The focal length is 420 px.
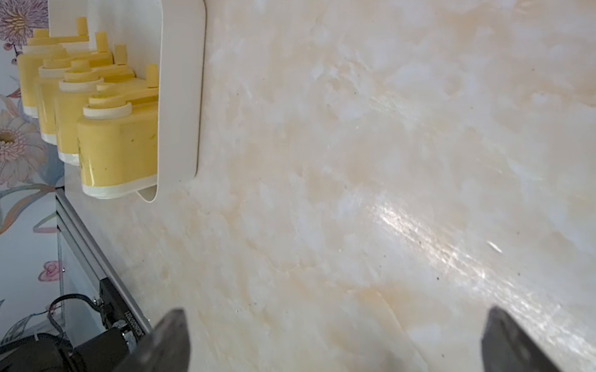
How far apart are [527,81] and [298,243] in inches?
7.61

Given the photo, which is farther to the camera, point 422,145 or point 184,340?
point 422,145

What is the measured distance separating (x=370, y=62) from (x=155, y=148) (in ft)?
0.700

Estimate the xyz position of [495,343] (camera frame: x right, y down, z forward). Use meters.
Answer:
(0.045, 0.032, 0.097)

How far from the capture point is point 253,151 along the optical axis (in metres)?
0.328

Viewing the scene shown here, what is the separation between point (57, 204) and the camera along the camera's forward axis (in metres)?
0.780

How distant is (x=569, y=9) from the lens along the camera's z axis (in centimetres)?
15.0

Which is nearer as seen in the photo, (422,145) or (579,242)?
(579,242)

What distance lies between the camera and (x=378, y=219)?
0.833 feet

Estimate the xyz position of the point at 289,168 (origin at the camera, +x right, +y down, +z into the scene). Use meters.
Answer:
(-0.005, -0.014, 0.301)

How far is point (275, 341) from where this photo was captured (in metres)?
0.367

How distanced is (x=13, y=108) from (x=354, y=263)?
623mm

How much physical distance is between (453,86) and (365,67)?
55mm

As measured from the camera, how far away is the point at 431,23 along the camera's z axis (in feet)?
0.637

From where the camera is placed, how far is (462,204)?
210 millimetres

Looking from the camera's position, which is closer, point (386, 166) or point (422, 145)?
point (422, 145)

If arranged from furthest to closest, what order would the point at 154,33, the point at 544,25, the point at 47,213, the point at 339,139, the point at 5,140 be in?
the point at 47,213 → the point at 5,140 → the point at 154,33 → the point at 339,139 → the point at 544,25

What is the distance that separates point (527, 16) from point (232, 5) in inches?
8.43

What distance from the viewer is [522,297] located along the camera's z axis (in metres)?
0.201

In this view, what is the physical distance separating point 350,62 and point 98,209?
0.502 meters

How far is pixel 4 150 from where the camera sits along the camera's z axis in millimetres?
687

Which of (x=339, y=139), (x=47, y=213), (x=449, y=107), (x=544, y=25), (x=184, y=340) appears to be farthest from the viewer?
(x=47, y=213)

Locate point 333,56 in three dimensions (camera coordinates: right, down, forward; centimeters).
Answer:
(2.2, -7.5, 24.5)
